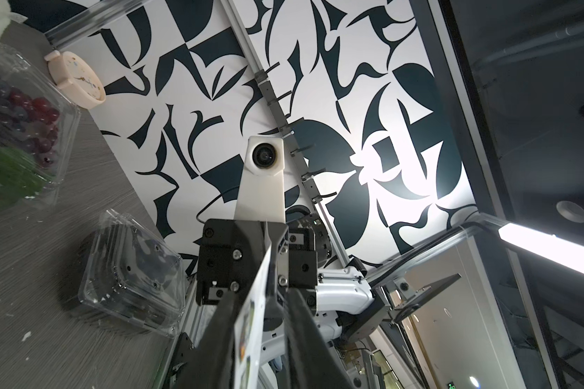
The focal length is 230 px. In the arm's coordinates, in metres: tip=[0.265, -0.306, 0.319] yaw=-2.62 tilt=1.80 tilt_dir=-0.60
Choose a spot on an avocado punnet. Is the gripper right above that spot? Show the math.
Avocado punnet: pixel (130, 278)
Going straight down, the gripper lands: below the image
Offset right in the image ≈ -0.014 m
Offset up in the image ≈ 0.259 m
Image right, in the arm's axes = (cos(yaw), sin(yaw)) = (cos(-2.62), sin(-2.62)) = (-0.867, -0.498)
Image up, in the arm's axes = (-sin(yaw), cos(yaw)) = (0.498, -0.867)
Move = offset right × image right + offset up × image up = -0.014 × (-0.867, -0.498) + 0.259 × (0.498, -0.867) = (0.141, -0.218) m
New position = tip + move = (0.265, -0.306) + (0.141, -0.218) = (0.406, -0.524) m
Distance to move = √(0.141² + (-0.218)²) = 0.260 m
Lined up (within 0.02 m)? 0.260 ≥ 0.02, so no
